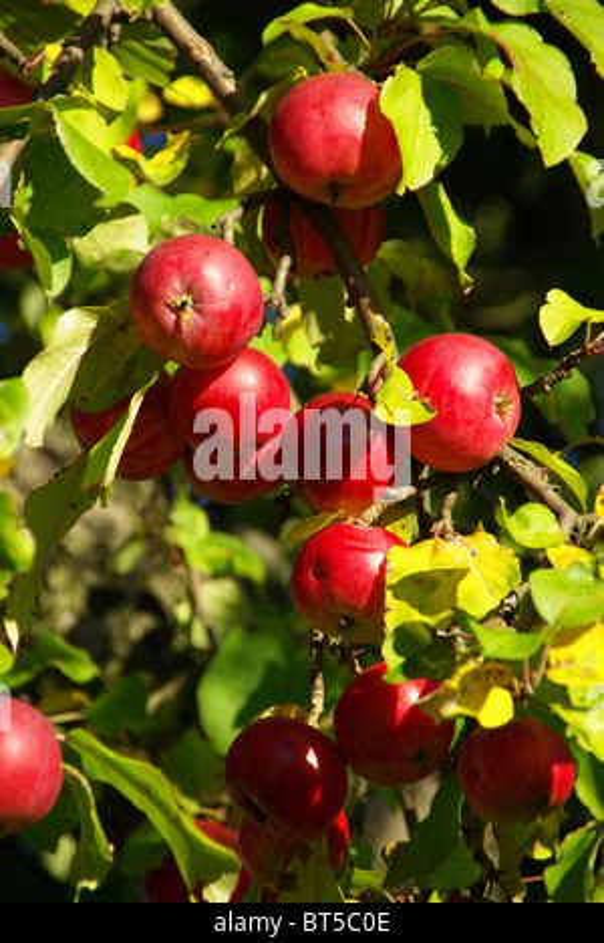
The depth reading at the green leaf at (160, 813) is 85.1 cm.
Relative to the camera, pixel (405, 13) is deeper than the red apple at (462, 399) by 12.4 cm.
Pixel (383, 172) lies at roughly 80.6 cm from the camera.
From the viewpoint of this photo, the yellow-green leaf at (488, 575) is 72.4 cm away.
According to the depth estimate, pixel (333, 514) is 76.9 cm from the camera.
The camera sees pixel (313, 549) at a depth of 75.9 cm.
